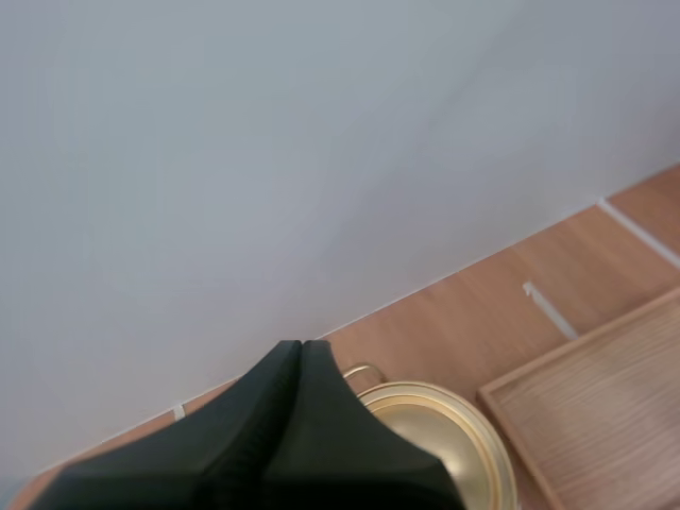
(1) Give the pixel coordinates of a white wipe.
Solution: Not in this picture.
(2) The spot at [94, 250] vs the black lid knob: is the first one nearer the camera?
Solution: Black lid knob not found.
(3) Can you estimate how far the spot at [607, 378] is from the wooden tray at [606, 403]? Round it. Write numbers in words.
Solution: One inch.
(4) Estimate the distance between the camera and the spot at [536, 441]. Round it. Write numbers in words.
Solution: Sixteen inches.
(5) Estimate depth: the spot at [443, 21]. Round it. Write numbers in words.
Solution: Eleven inches.
